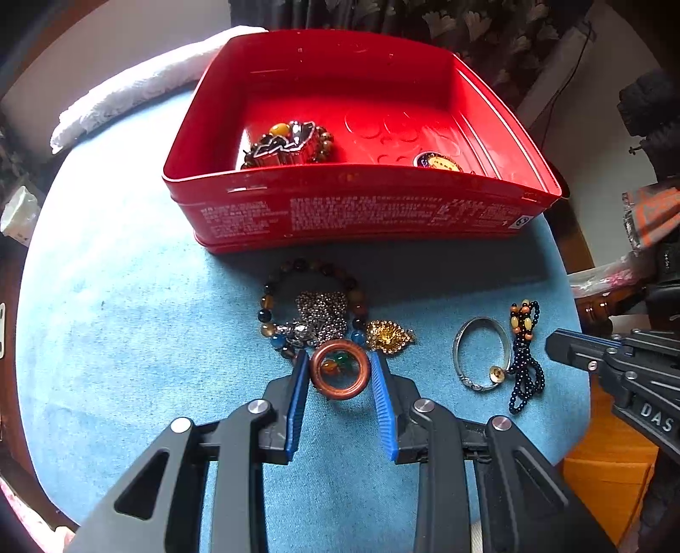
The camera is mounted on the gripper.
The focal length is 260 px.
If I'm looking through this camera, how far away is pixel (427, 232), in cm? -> 16.1
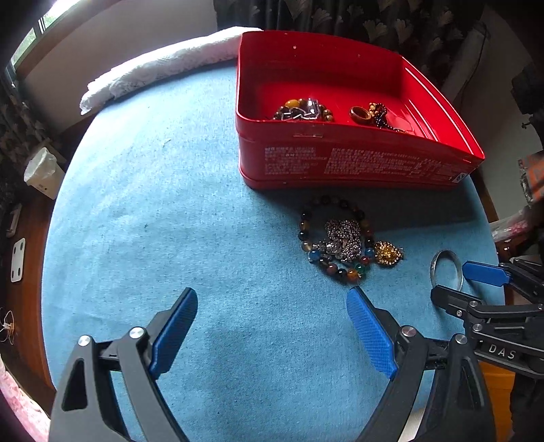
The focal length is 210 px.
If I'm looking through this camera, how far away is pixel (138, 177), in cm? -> 16.8
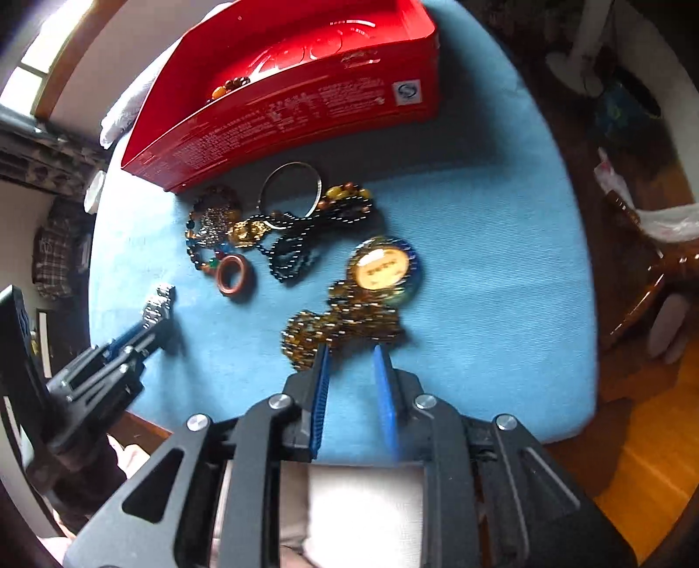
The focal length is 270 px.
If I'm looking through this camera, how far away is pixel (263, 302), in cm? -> 16.5
